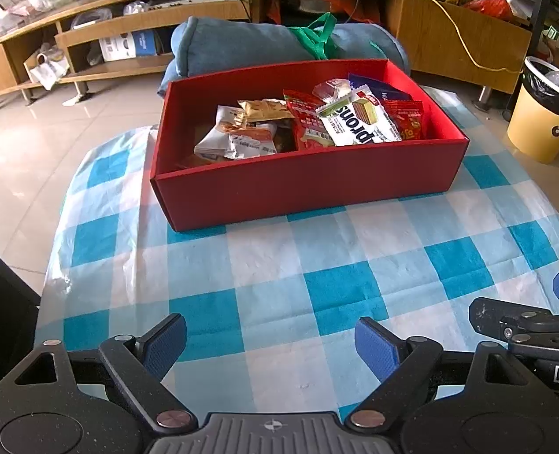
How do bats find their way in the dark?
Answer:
Many bats use echolocation, making sounds and listening for the echoes.
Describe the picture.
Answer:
A red box of snack packets sits on a table with a blue and white checked cloth, with a rolled blue item behind it and black gripper parts in the foreground.
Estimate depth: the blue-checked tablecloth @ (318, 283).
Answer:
257 mm
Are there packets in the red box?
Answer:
Yes, there are several.
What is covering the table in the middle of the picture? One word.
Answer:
Tablecloth
